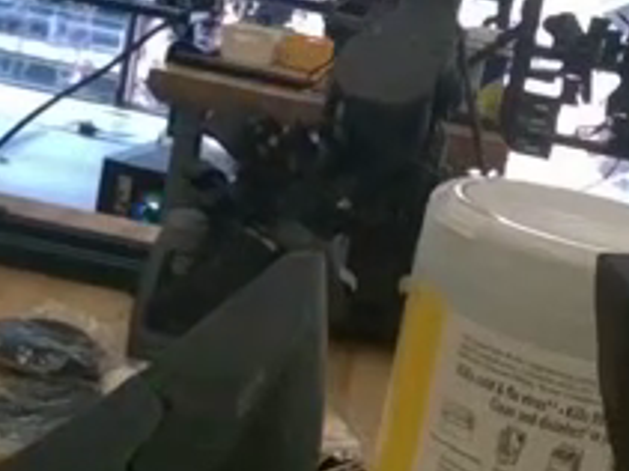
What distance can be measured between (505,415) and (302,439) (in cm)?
19.5

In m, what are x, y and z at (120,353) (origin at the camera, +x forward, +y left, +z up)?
(0.668, 0.127, -0.077)

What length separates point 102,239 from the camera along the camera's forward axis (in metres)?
0.831

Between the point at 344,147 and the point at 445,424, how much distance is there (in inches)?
12.81

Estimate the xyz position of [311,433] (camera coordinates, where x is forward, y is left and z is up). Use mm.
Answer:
(97, 0, -19)

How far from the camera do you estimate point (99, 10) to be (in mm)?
4325

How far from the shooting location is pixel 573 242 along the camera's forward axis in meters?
0.270

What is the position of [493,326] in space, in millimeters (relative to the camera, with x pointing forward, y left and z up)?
(271, -50, -25)

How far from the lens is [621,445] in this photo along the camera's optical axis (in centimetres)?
9.7

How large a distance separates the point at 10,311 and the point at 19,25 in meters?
4.295

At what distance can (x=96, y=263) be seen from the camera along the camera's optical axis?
788 millimetres

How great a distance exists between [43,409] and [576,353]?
0.370 m

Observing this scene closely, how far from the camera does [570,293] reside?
0.266 metres

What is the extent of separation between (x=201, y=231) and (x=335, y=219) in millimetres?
90

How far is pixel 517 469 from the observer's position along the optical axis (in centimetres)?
27.7

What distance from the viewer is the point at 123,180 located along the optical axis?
8.704ft

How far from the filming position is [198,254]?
61.7 cm

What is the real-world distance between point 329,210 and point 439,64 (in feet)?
0.369
